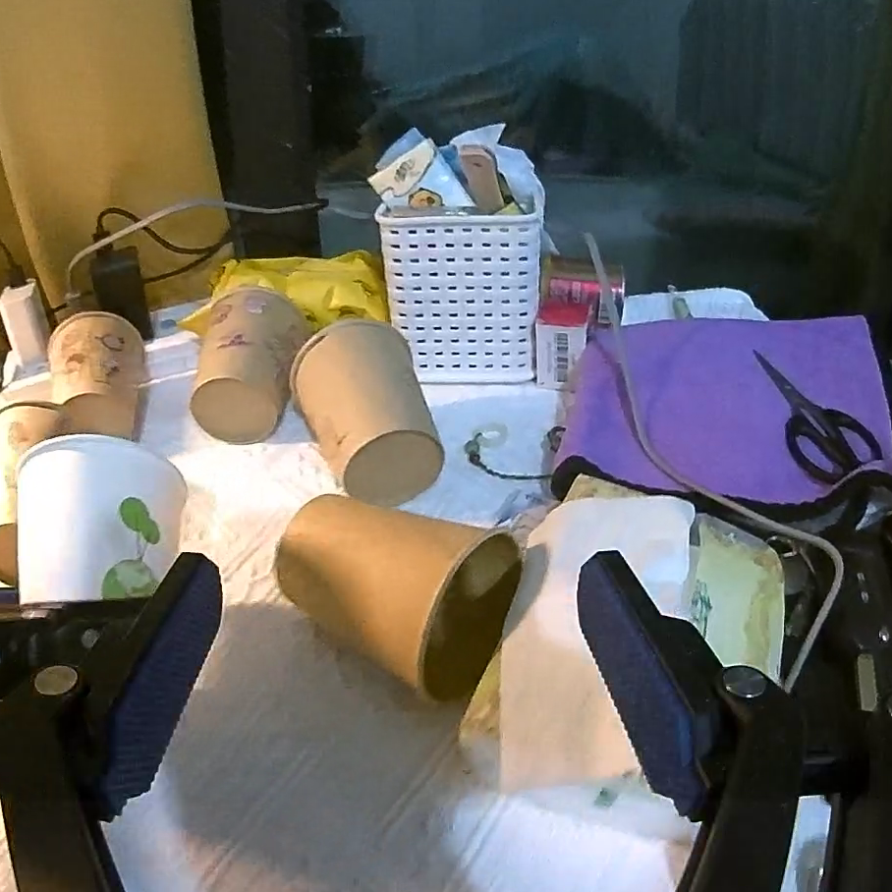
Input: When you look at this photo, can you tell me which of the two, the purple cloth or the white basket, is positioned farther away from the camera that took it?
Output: white basket
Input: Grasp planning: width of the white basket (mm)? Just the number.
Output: 96
